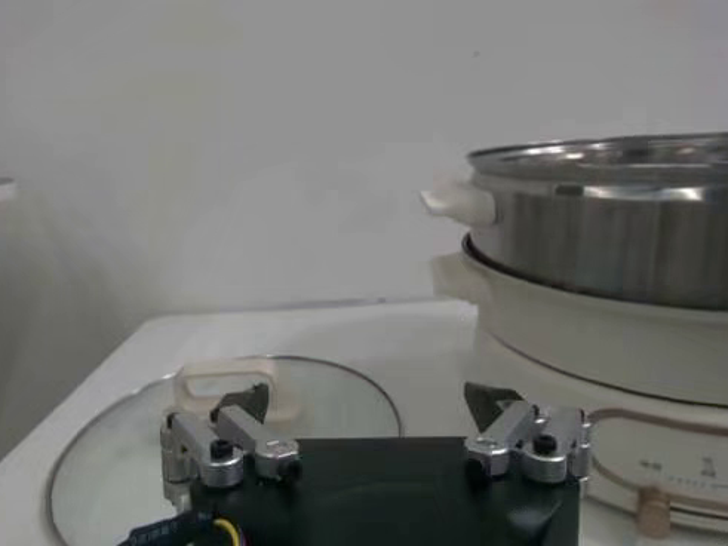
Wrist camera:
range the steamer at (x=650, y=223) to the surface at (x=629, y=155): 265 millimetres
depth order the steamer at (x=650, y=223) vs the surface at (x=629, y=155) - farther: the surface at (x=629, y=155)
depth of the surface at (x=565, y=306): 298 millimetres
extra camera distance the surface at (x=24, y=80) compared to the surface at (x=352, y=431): 197 millimetres
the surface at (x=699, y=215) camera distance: 248 millimetres
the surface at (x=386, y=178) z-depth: 669 millimetres
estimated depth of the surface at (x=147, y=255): 695 millimetres
